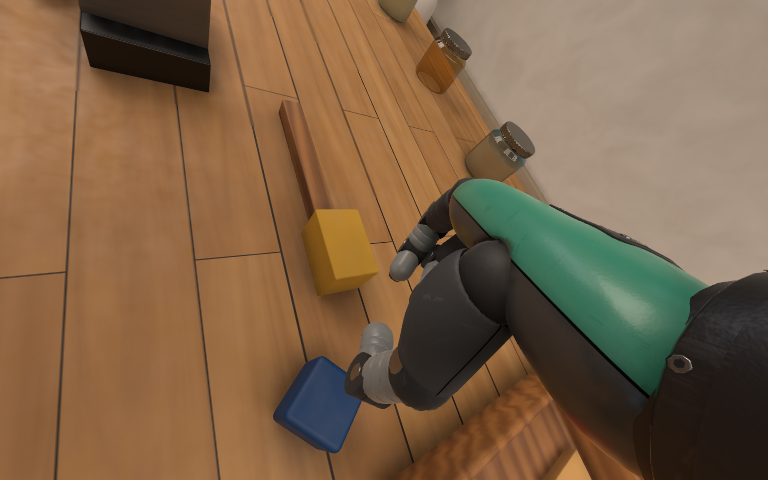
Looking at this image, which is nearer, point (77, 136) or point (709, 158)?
point (77, 136)

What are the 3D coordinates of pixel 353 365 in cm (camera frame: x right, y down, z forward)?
(-1.8, 7.3, 16.0)

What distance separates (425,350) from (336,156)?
1.407ft

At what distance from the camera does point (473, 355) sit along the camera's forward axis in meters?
0.098

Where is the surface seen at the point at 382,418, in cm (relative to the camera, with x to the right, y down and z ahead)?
(-0.2, 20.3, 31.4)

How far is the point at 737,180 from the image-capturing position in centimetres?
182.4

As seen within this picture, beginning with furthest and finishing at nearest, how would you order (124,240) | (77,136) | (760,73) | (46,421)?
(760,73) → (77,136) → (124,240) → (46,421)

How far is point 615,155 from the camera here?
230.9 centimetres

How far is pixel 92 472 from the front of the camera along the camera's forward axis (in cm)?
19.4

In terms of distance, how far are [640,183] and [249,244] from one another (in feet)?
9.611

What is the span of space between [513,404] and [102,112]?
1.991 feet

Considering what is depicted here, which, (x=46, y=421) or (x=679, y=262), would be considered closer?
(x=46, y=421)

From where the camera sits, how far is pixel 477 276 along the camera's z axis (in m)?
0.091

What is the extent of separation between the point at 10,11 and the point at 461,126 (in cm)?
83.6

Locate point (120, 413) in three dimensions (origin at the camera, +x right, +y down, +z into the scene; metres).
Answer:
(-0.204, 0.134, 0.213)

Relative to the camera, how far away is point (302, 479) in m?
0.252

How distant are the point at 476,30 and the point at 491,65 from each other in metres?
0.514

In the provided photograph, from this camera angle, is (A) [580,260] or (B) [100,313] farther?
(B) [100,313]

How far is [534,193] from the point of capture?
8.945 feet

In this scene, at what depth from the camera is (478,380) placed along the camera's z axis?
41.1 cm

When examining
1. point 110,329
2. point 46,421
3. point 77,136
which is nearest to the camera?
point 46,421

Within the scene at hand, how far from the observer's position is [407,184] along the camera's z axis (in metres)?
0.548

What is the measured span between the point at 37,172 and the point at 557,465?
69.2 cm
